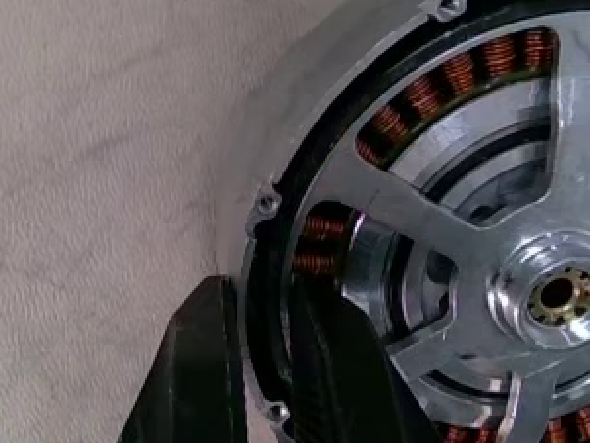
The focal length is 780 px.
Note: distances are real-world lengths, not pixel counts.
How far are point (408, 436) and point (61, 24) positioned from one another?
0.08m

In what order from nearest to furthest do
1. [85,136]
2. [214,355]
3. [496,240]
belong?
1. [214,355]
2. [496,240]
3. [85,136]

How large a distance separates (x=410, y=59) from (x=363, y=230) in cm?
2.2

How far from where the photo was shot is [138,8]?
0.397ft

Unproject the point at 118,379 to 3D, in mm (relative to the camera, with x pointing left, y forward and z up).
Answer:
(32, 140, -29)

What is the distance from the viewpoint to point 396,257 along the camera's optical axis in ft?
0.34

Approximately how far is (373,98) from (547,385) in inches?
1.88

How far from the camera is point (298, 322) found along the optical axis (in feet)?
0.29

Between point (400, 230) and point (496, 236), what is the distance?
12 millimetres

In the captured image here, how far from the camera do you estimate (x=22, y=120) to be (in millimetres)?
120

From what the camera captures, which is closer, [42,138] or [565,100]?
[565,100]

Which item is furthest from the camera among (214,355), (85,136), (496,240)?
(85,136)

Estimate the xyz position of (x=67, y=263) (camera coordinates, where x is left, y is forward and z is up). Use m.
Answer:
(0.039, 0.130, -0.007)

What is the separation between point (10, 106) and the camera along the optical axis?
0.12m

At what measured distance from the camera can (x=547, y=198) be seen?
100 mm

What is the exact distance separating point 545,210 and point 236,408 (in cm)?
4.8

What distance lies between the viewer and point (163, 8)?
12.2 centimetres

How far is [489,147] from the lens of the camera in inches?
3.99

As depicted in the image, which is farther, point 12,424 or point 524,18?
point 12,424

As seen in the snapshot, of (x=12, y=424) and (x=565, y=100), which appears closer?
(x=565, y=100)

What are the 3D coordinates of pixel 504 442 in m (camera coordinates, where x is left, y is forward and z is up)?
(-0.028, 0.113, -0.030)

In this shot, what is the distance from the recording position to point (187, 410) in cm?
7.3
